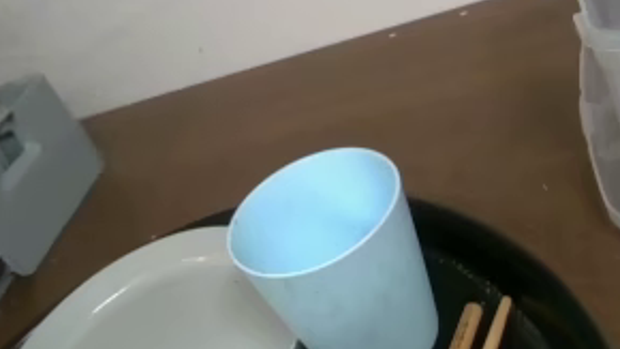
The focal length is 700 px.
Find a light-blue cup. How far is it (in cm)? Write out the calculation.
Position in the image: (360, 294)
Edge pixels: (261, 293), (420, 249)
Apparent size = sqrt((420 - 261)^2 + (293 - 249)^2) = 165 px
Actual size: about 6.6 cm
Distance = focal length * actual size / apparent size = 700 * 6.6 / 165 = 28.0 cm
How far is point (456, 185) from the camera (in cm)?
40.4
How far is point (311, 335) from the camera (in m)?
0.287
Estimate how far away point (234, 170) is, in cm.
53.6
